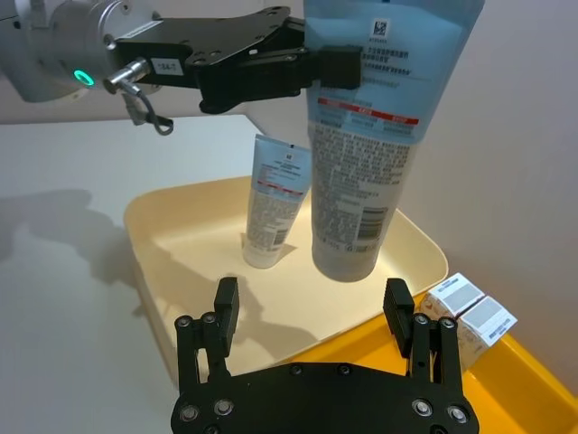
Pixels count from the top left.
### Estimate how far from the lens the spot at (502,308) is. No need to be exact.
357 millimetres.

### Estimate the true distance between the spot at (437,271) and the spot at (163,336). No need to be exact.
326 millimetres.

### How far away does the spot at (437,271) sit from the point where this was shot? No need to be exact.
444 millimetres.

